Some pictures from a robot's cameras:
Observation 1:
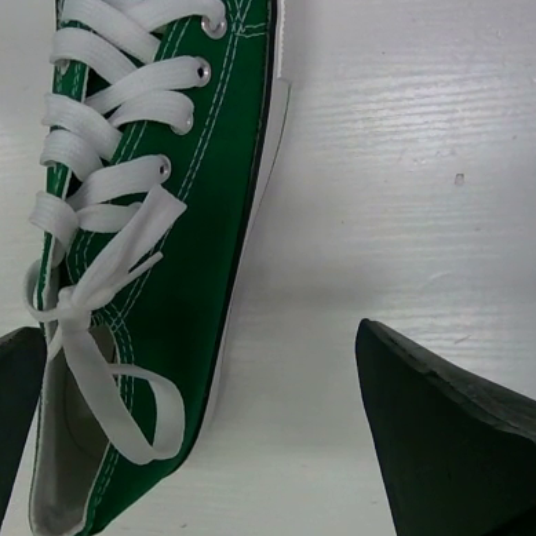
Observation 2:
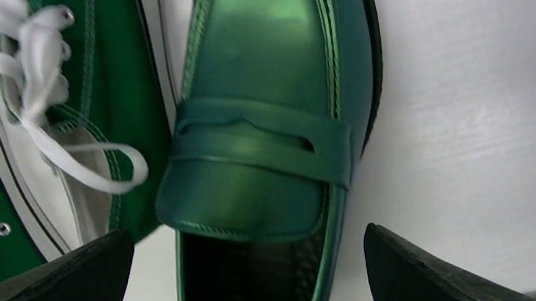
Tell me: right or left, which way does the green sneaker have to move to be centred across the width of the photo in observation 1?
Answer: right
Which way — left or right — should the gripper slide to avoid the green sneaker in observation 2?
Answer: right
